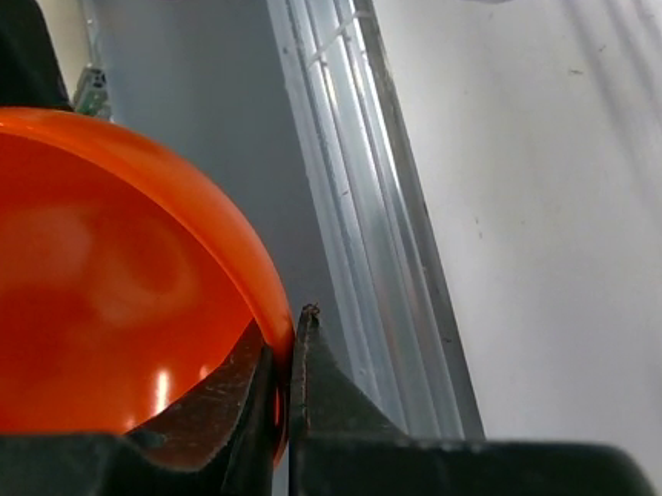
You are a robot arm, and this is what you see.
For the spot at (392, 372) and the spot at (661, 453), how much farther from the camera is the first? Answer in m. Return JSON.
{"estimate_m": 0.134}
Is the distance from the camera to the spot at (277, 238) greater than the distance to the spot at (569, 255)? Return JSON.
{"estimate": true}
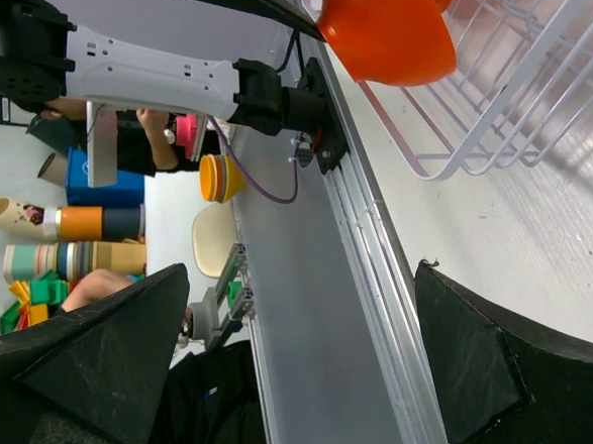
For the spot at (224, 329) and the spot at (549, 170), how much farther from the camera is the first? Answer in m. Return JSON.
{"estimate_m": 0.786}
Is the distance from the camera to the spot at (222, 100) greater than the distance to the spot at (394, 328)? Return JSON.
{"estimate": true}
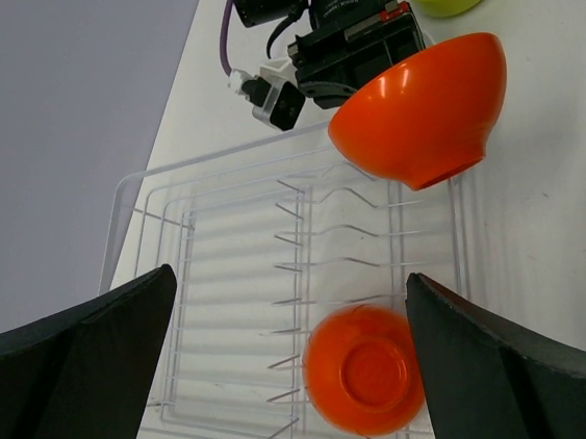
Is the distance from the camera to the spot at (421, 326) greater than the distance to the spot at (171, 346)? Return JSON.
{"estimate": false}
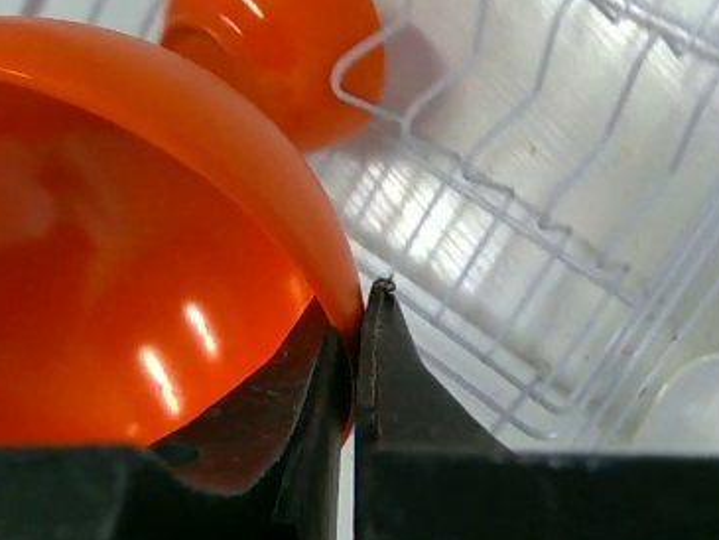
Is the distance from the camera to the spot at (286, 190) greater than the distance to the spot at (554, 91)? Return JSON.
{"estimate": false}
